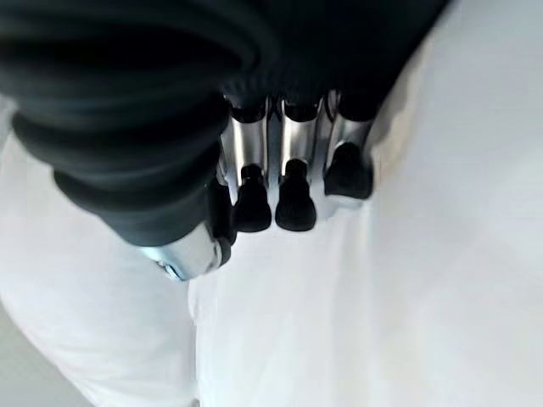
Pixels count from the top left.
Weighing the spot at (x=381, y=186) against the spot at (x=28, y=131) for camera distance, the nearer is the spot at (x=28, y=131).
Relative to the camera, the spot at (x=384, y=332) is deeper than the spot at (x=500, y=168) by 0.031m.
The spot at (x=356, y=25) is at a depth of 0.065m.
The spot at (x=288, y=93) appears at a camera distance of 0.082m.
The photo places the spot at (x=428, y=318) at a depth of 0.078m.
